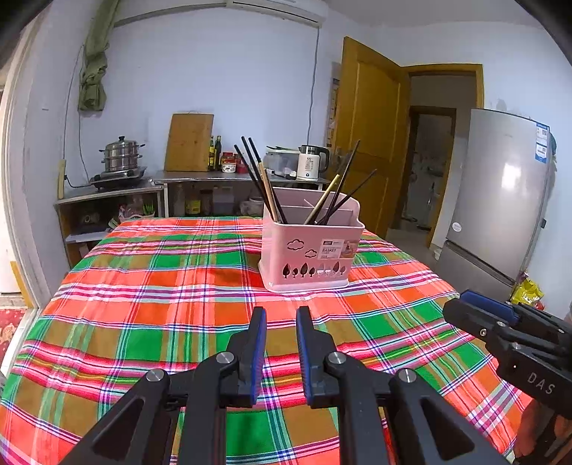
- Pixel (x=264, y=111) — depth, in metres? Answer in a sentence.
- Seen from the camera, pixel (x=264, y=111) lies at a depth of 1.660 metres.
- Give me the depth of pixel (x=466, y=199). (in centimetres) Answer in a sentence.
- Measured from the camera, pixel (x=466, y=199) is 91.5 centimetres away.
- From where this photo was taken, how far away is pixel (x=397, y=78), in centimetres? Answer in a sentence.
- Seen from the camera, pixel (x=397, y=78) lies at a depth of 158.9 centimetres.
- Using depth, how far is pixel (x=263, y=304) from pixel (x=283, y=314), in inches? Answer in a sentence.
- The direct distance between pixel (x=263, y=304) and pixel (x=283, y=314) works out to 1.3 inches.
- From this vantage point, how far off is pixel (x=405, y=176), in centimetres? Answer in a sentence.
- The range from the camera to pixel (x=405, y=176) is 321.8 centimetres.
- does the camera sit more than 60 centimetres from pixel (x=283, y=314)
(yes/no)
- no
